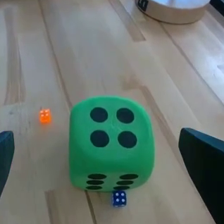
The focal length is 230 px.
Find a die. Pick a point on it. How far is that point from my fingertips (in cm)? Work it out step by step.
Where the fingertips would meet: pixel (102, 143), depth ≈ 10.9 cm
Die: pixel (111, 151), depth ≈ 19.9 cm
Forward = object depth - fingertip depth = 19.9 - 10.9 = 9.0 cm
Right of the fingertips ≈ 1.6 cm
Down from the fingertips ≈ 2.2 cm
Total distance = √(forward² + right² + down²) = √(9.0² + 1.6² + 2.2²) = 9.4 cm
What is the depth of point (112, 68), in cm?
36.6
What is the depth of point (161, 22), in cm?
43.8
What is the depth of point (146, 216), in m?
0.242
